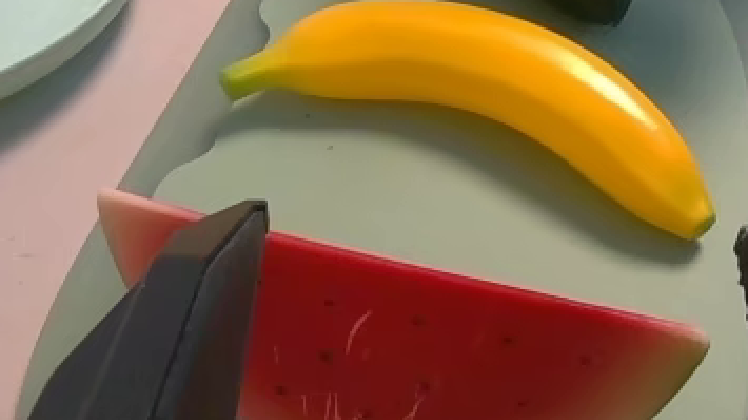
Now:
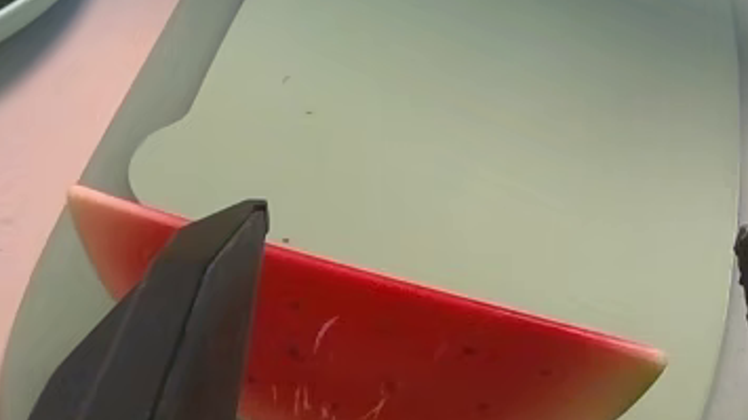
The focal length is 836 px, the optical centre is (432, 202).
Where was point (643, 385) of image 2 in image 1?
[688, 368]
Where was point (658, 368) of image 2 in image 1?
[702, 348]
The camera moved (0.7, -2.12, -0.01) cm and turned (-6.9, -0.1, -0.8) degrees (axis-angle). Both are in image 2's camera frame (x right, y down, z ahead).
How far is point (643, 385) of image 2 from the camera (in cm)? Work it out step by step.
In image 1: (688, 368)
Lens distortion: small
Corrected for the turn = (688, 368) rotated by (6.9, 0.1, 0.8) degrees = (684, 269)
Shift in y = 269 − 385 = -116 px
Pixels from centre = 269 − 202 = 67 px
Depth = (focal length × move down − pixels from centre × move ahead) / shift = (836 × (-2.12) − 67 × (-0.01)) / (-116) = (-1772.32 − (-0.67)) / (-116) = -1771.65 / (-116) = 15.3 cm
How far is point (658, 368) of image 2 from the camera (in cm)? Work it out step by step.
In image 1: (702, 348)
Lens distortion: small
Corrected for the turn = (702, 348) rotated by (6.9, 0.1, 0.8) degrees = (699, 250)
Shift in y = 250 − 368 = -118 px
Pixels from centre = 250 − 202 = 48 px
Depth = (focal length × move down − pixels from centre × move ahead) / shift = (836 × (-2.12) − 48 × (-0.01)) / (-118) = (-1772.32 − (-0.48)) / (-118) = -1771.84 / (-118) = 15.0 cm
